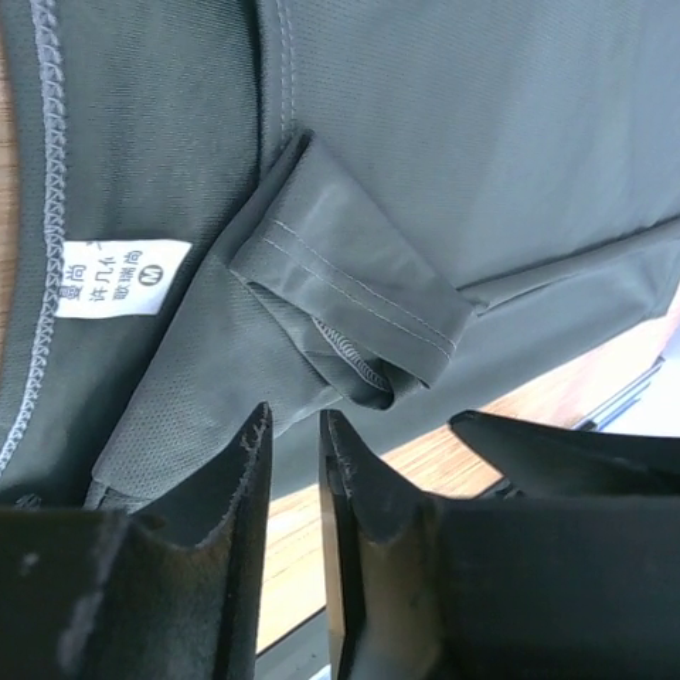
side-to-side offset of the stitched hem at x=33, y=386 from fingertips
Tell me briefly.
Should be 69mm to the left.
